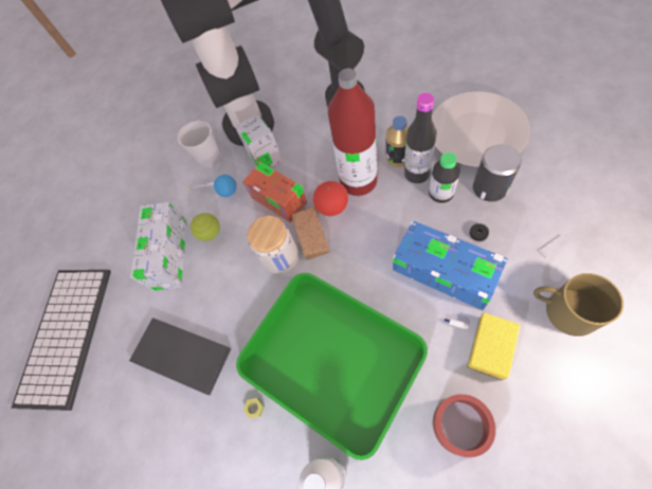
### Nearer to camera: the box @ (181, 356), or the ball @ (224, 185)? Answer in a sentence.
That would be the box.

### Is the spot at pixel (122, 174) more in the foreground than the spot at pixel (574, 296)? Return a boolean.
False

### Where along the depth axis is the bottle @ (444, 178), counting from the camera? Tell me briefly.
Around 82.0 centimetres.

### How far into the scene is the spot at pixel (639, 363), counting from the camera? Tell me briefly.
Somewhere near 71.2 centimetres.

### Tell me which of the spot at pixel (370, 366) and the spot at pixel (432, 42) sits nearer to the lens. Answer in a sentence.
It's the spot at pixel (370, 366).

